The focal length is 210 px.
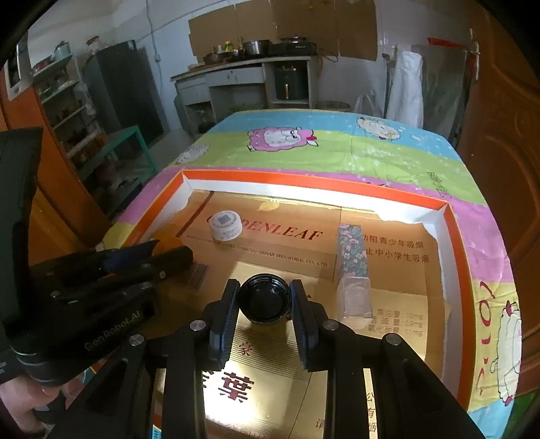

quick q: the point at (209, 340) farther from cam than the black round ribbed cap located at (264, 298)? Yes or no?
No
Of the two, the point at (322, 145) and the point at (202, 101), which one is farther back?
The point at (202, 101) is deeper.
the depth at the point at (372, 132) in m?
The camera is 0.318 metres from the point at (372, 132).
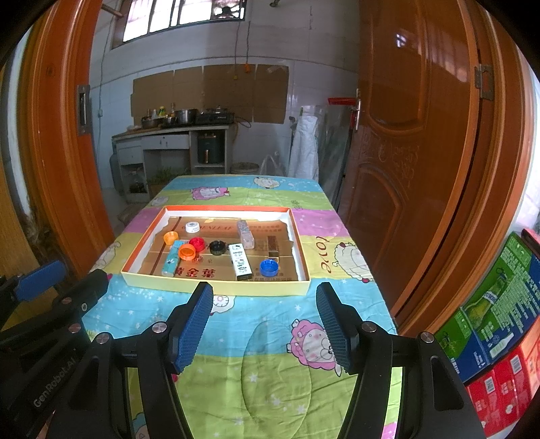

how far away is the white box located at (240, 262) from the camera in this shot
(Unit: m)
It's about 0.342 metres away.
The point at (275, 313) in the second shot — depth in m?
Looks like 0.278 metres.
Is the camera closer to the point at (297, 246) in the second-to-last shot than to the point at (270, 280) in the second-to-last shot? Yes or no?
No
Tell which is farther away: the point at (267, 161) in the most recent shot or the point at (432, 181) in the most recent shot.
The point at (267, 161) in the most recent shot is deeper.
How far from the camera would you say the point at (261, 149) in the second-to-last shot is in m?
It's 0.306 metres away.
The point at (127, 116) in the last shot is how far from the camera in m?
Its depth is about 1.823 metres.
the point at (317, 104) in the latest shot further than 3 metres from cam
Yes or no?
No
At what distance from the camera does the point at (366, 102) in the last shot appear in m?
Somewhere near 0.813 metres.
